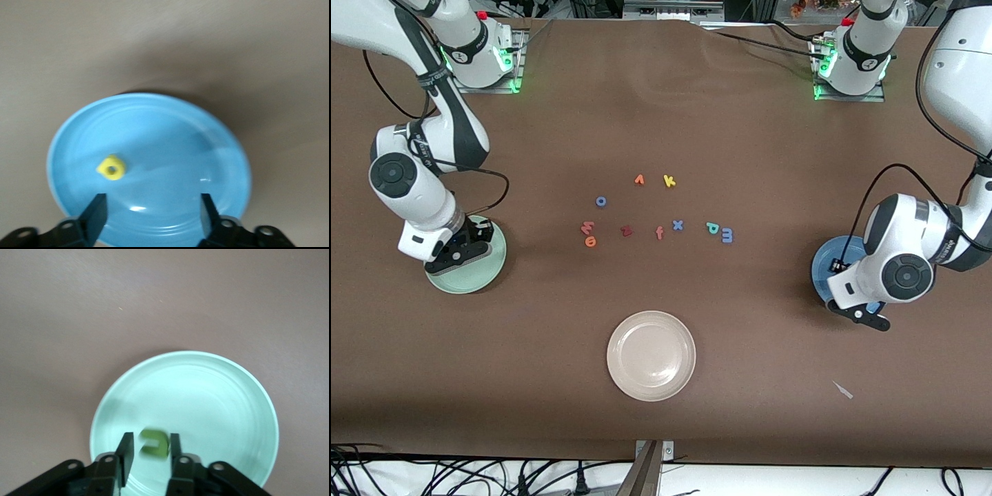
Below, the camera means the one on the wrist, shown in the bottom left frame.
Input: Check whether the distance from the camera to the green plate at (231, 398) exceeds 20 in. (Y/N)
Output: N
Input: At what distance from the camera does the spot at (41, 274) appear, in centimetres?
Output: approx. 20 cm
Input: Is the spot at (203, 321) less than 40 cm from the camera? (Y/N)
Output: Y
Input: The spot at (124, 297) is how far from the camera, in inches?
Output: approx. 8 in
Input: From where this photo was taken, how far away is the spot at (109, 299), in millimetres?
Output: approx. 209 mm
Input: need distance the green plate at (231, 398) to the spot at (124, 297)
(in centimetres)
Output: approx. 16 cm
